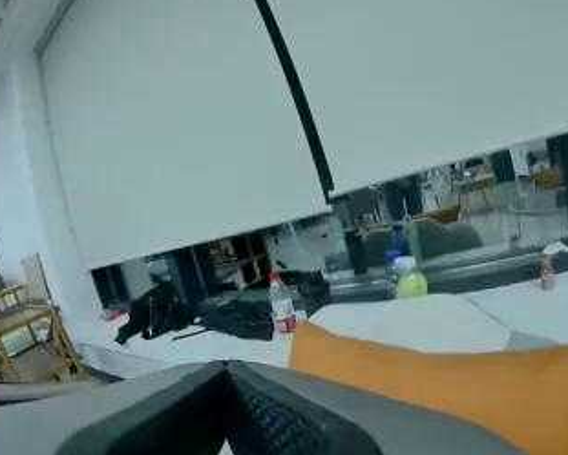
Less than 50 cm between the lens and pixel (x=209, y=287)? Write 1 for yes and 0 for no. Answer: 0
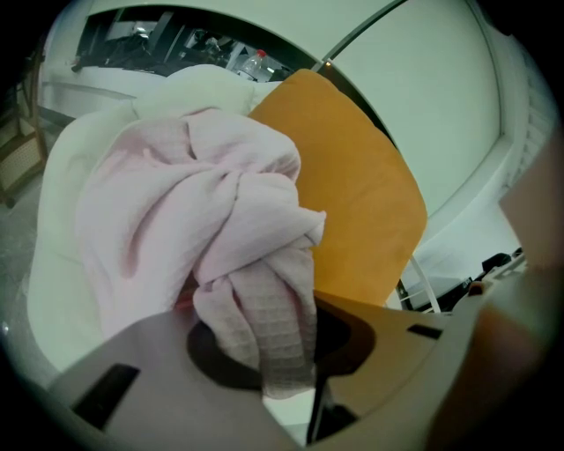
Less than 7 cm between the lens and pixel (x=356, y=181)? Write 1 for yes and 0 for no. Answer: 0
